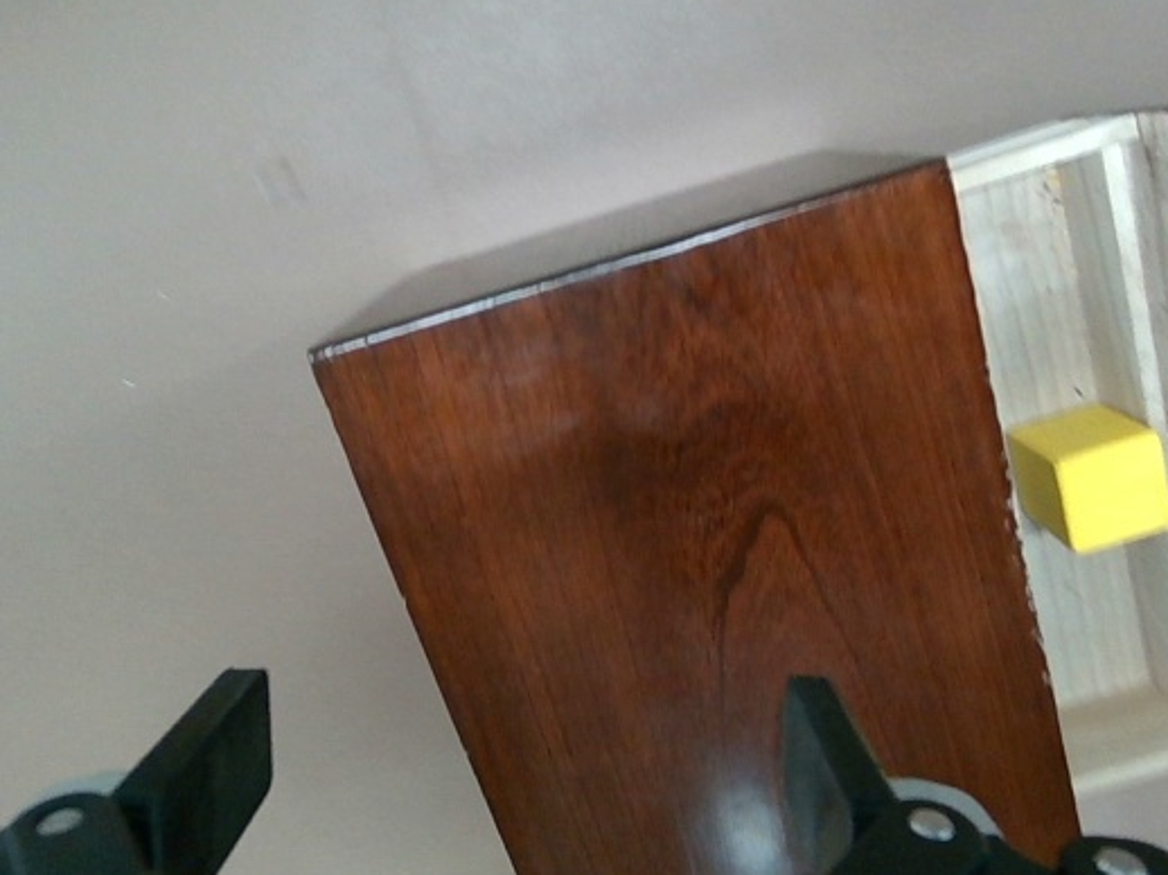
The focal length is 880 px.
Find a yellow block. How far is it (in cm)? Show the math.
Position in the image: (1090, 472)
Endpoints: (1075, 409), (1109, 545)
Size in the image = sqrt((1109 - 1075)^2 + (545 - 409)^2) = 140 px
True size ≈ 6.6 cm
Depth = focal length * true size / size in the image = 880 * 6.6 / 140 = 41.5 cm
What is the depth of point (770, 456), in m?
0.354
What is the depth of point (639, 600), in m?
0.370
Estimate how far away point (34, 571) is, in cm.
60.0
